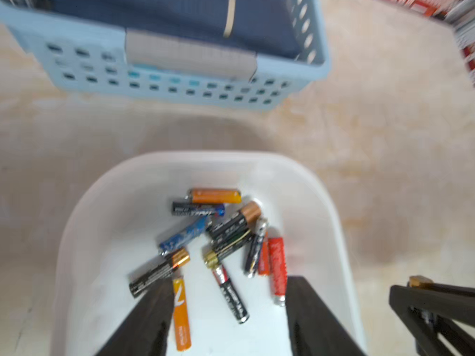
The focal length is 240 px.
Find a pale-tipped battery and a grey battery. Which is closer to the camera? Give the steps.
Pale-tipped battery: at (179, 240), depth: about 18.0 cm
Grey battery: at (261, 224), depth: about 20.0 cm
Compare the depths: 18.0 < 20.0
Closer: pale-tipped battery
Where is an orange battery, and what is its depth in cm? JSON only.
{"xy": [183, 342], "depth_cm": 16.5}
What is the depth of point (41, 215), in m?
0.165
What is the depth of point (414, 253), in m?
0.269
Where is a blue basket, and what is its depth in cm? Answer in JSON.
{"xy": [87, 60], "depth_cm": 15.7}
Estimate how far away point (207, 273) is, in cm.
18.9
